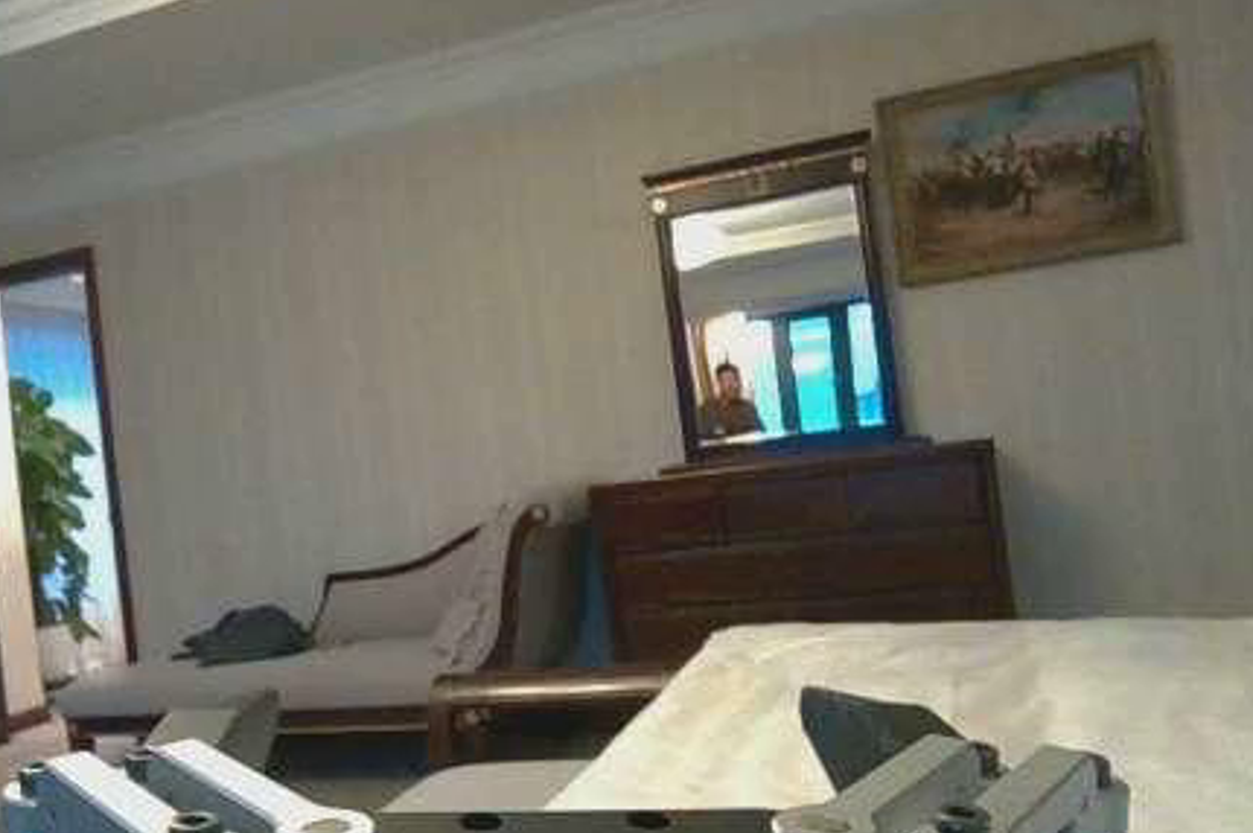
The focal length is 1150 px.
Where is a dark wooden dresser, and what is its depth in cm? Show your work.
Location: (866, 534)
Endpoints: (603, 574), (1002, 522)
Apparent size = sqrt((1002 - 603)^2 + (574 - 522)^2) = 402 px
True size: about 111.0 cm
Distance from the camera = focal length * true size / apparent size = 1150 * 111.0 / 402 = 317.5 cm
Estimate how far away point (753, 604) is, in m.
3.291
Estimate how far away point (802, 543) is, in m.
3.240
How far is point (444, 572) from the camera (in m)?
4.048
